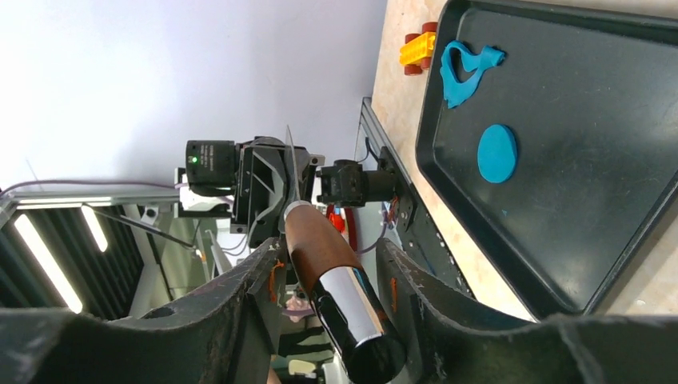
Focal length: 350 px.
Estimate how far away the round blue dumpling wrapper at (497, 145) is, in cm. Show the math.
True size ~ 6.5 cm
Edges: (497, 124), (497, 183)
Size in the image = 183 - 124 = 59 px
Distance from the camera = focal length * true size / size in the image = 350 * 6.5 / 59 = 38.6 cm
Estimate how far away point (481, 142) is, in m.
0.406
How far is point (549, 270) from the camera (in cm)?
31.9
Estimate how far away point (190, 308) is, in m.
0.074
